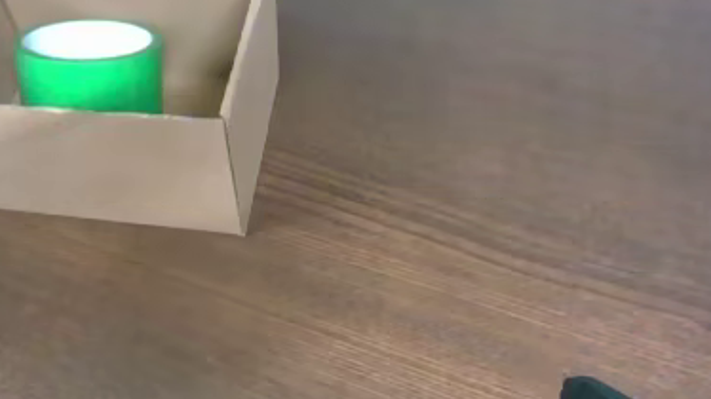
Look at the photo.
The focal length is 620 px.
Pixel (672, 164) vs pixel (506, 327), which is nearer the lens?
pixel (506, 327)
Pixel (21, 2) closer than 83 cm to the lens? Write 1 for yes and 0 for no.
1
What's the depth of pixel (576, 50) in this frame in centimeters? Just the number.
46.5
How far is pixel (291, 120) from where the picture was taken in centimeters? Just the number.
41.1
